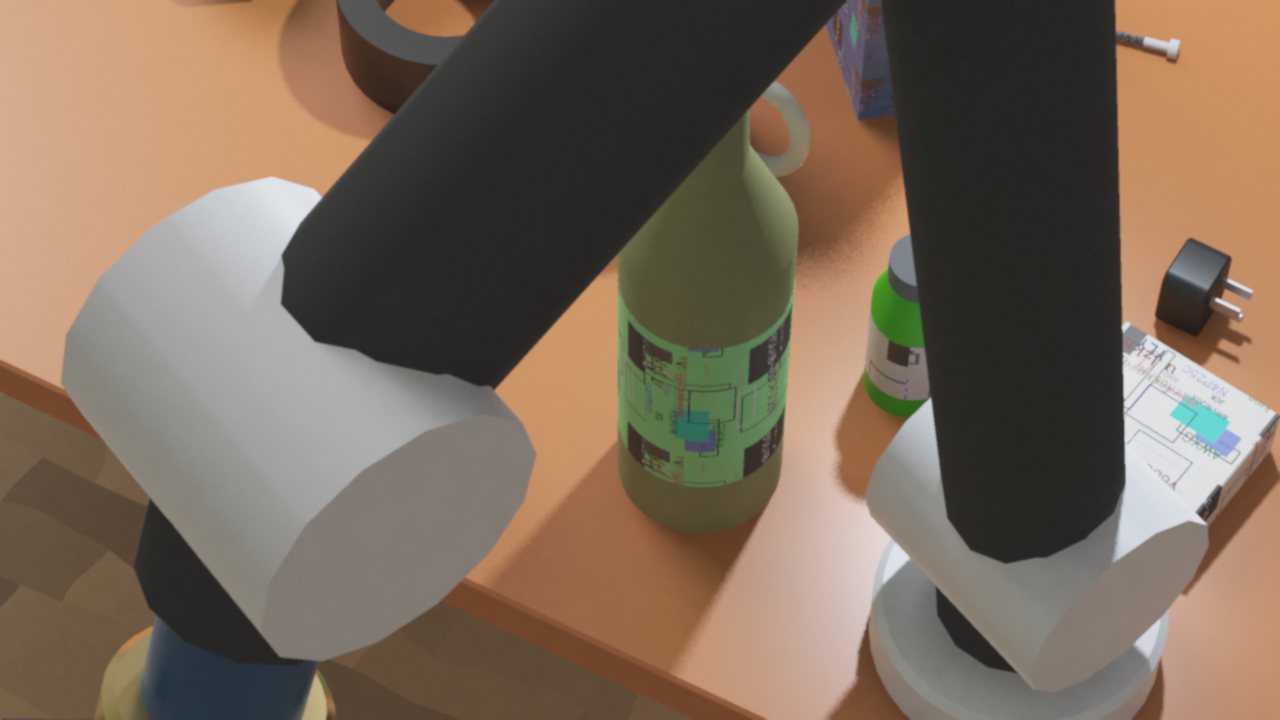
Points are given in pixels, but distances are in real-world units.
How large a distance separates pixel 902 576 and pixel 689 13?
2.021 ft

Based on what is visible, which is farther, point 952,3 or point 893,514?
point 893,514

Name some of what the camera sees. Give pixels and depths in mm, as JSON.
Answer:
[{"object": "bottle", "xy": [707, 343], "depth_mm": 1508}]

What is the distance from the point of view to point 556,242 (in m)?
1.031

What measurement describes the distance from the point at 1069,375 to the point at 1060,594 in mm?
157

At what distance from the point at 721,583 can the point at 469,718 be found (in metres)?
0.798

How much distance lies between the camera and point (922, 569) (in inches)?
60.24

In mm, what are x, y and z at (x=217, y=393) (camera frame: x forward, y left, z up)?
(1036, 122, -10)

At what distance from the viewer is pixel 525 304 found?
1.041 metres

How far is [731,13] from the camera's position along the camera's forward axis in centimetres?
101.0

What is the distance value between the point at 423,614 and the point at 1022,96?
1337mm

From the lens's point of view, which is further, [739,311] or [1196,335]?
[1196,335]

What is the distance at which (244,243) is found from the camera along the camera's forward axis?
41.63 inches

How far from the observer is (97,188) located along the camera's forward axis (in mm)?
1744

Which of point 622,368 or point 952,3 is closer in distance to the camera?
point 952,3

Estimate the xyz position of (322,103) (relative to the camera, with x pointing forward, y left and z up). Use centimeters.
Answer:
(177.4, 15.7, 12.7)

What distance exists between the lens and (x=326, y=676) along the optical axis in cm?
241.0

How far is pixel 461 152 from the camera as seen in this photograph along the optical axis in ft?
3.364
